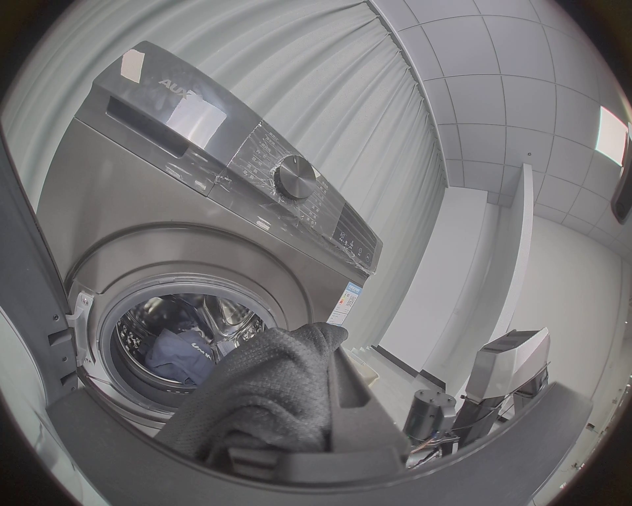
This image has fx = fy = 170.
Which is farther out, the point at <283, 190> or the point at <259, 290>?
point at <259, 290>
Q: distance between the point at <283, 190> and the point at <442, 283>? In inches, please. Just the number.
103.3
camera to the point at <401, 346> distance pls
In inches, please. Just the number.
80.3
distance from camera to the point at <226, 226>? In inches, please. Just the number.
7.5
